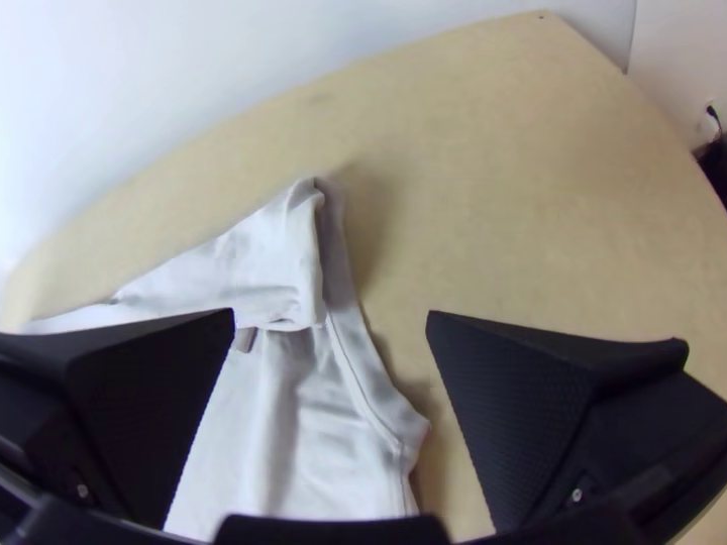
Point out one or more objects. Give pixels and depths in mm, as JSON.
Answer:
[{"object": "shirt", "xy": [274, 252], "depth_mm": 253}]

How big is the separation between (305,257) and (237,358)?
99 millimetres

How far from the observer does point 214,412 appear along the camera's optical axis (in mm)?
241

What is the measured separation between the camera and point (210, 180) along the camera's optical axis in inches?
13.66

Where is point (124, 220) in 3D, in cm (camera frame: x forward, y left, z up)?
(38.5, 32.1, 6.2)

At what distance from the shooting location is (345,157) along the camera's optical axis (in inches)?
11.56

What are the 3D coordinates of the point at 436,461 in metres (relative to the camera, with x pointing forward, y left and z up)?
(0.185, -0.046, -0.116)

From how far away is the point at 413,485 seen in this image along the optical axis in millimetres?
183

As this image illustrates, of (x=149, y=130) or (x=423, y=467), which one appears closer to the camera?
(x=423, y=467)

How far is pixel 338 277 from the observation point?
0.810 ft

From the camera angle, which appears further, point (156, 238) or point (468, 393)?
point (156, 238)

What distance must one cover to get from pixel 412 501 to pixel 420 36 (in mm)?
469

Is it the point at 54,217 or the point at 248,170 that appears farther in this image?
the point at 54,217

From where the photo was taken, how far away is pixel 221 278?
0.887 ft

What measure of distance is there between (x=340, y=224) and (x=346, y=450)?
16.4cm

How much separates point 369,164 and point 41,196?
1.854 feet

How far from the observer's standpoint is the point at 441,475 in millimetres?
181

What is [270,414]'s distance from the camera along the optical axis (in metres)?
0.227
